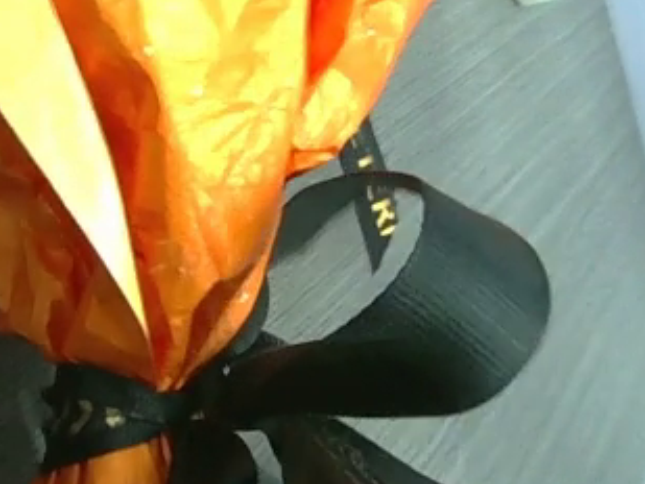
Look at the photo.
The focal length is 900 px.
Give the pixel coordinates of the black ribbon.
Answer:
(113, 409)
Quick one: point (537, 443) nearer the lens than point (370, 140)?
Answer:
no
